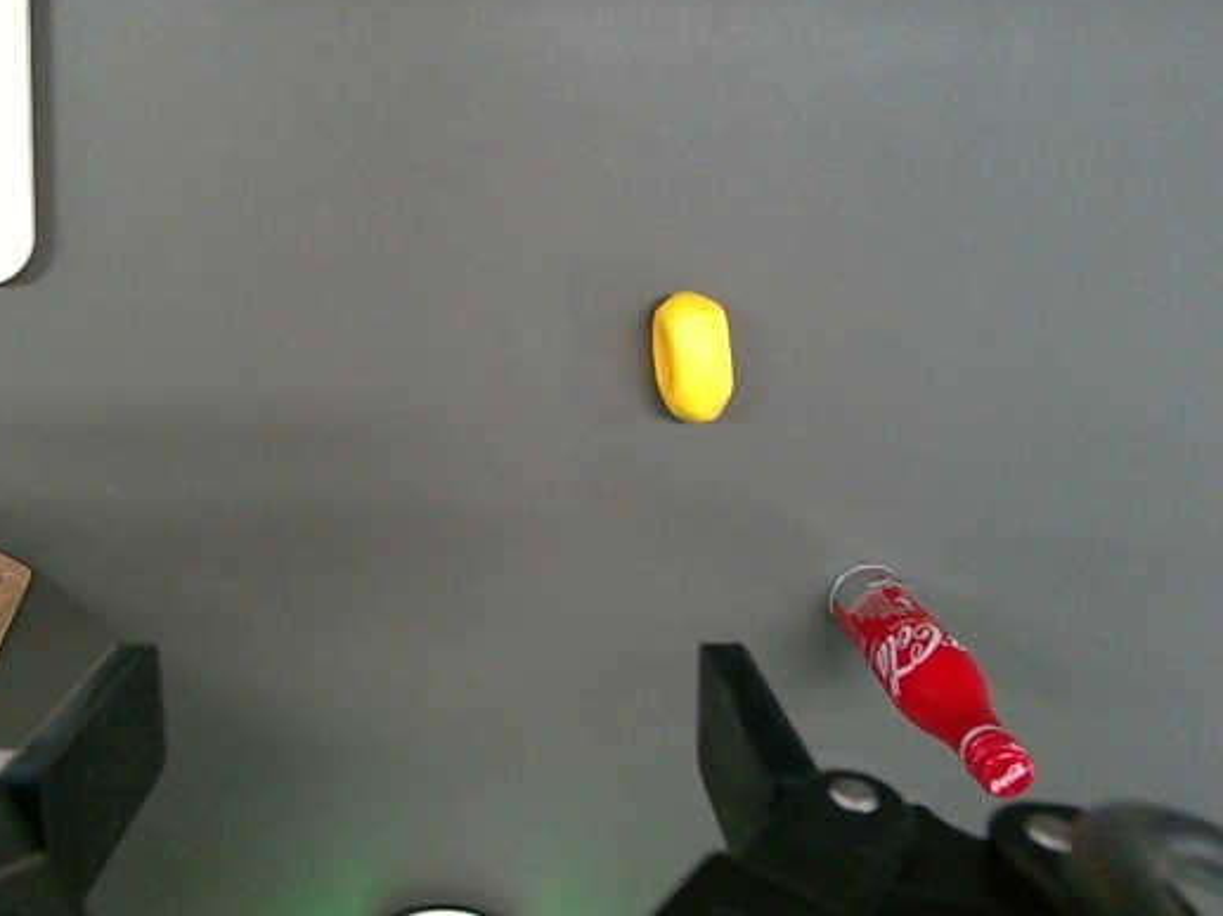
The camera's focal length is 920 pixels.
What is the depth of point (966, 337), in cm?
58.9
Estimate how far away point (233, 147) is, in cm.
57.4
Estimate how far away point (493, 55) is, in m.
0.559
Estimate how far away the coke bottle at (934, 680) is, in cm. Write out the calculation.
Actual size ≈ 4.8 cm
Opposite edges: (902, 709), (966, 653)
Apparent size = √((966 - 902)² + (709 - 653)²) = 85 px
Depth = focal length · actual size / apparent size = 920 · 4.8 / 85 = 52.0 cm
